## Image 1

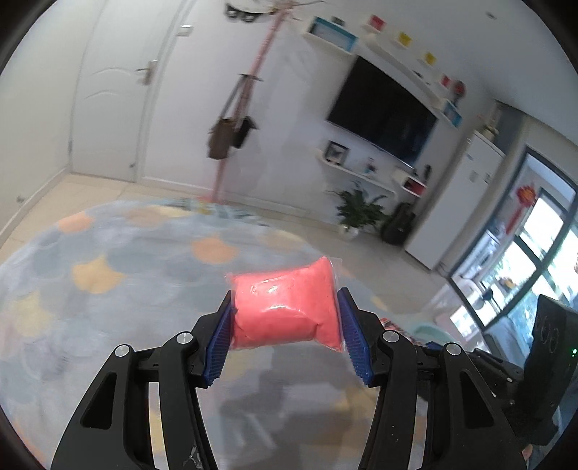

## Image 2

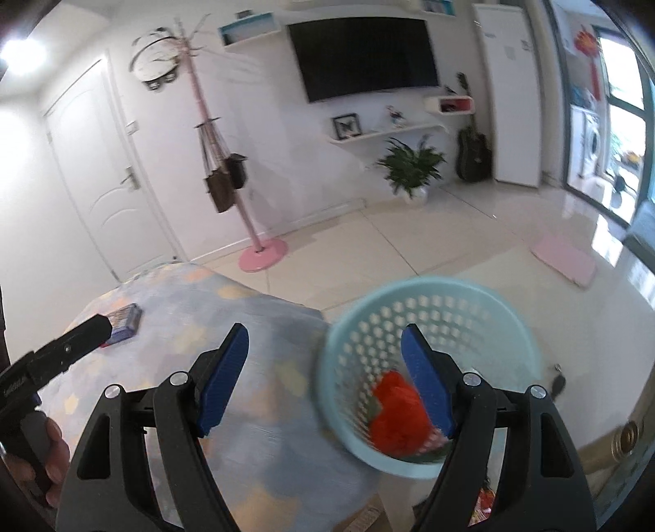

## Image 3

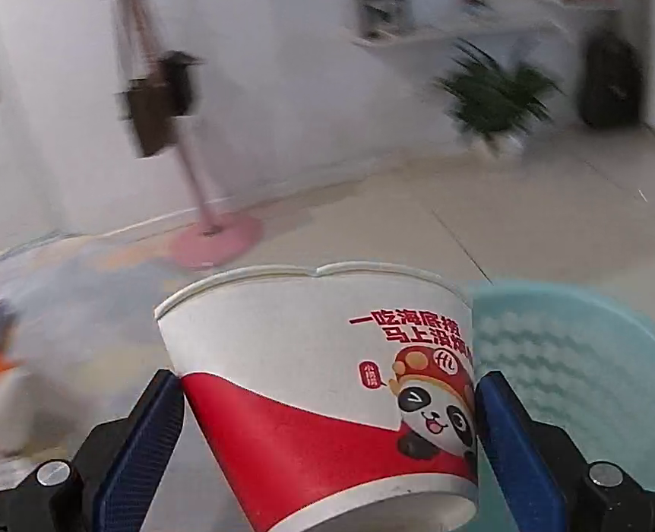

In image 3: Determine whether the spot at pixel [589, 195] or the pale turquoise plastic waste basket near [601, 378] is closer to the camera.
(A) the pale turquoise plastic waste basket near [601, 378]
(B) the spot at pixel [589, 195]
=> A
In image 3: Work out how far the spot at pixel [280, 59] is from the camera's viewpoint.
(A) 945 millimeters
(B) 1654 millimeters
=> B
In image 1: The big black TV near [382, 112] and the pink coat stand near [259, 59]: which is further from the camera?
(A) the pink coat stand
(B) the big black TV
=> B
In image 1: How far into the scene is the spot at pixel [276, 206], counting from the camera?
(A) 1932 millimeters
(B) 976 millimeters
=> A
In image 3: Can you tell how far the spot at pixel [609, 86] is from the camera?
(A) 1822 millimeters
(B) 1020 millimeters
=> A
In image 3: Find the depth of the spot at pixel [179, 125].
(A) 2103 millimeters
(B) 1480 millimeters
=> B
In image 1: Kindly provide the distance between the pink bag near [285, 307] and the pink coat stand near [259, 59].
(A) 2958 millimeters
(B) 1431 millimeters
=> B
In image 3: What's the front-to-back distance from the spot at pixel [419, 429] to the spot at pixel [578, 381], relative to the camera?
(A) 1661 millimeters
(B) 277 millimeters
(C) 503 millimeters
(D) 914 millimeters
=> B
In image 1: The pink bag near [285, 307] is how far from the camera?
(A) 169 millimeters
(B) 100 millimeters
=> B
